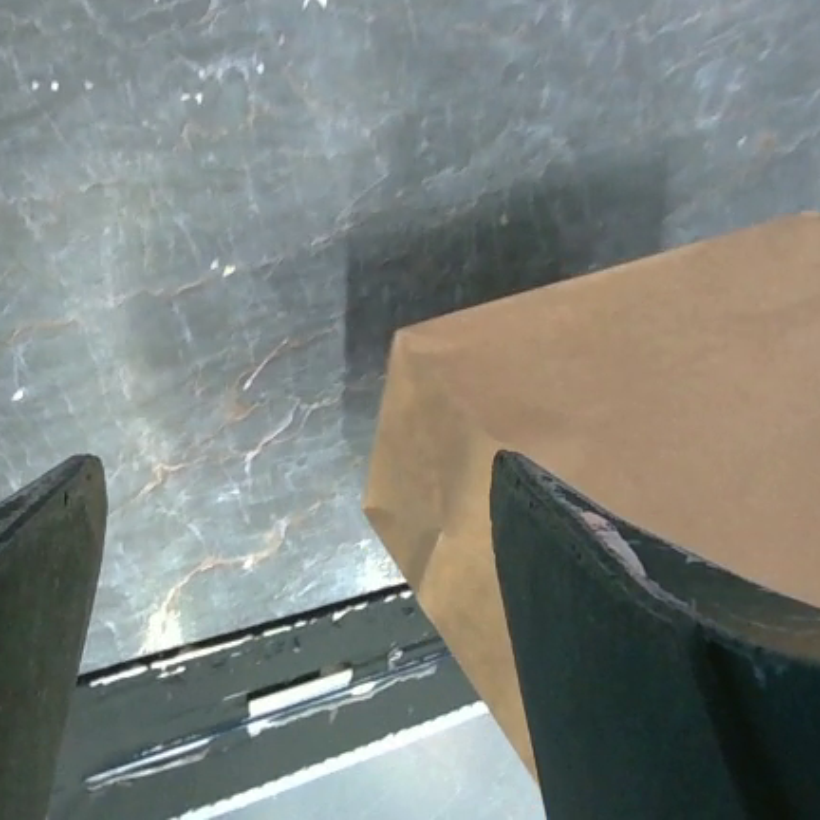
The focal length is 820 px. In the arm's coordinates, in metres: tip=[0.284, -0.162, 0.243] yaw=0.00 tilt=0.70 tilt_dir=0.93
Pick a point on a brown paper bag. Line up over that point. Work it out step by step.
Brown paper bag: at (792, 412)
Where the gripper would land: (52, 246)
Error right in the picture ≈ 0.236 m
Error up in the picture ≈ -0.055 m
Picture right, in the arm's axes = (cos(yaw), sin(yaw)) = (cos(0.00), sin(0.00)) = (1.000, 0.000)
Picture up, in the arm's axes = (-sin(yaw), cos(yaw)) = (0.000, 1.000)
Move = error right × picture right + error up × picture up = 0.236 × (1.000, 0.000) + (-0.055) × (0.000, 1.000) = (0.236, -0.055) m
Target = tip + move = (0.284, -0.162) + (0.236, -0.055) = (0.520, -0.217) m
Length of the move = √(0.236² + (-0.055)²) = 0.242 m
Lined up to begin with (within 0.02 m)? 0.242 ≥ 0.02, so no
